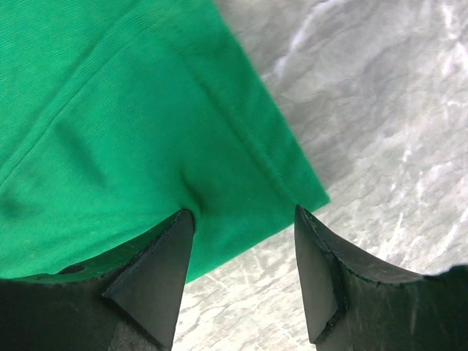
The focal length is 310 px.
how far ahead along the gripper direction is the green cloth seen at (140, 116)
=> 18 mm in the pointing direction.
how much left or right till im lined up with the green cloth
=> Roughly 42 mm to the left.
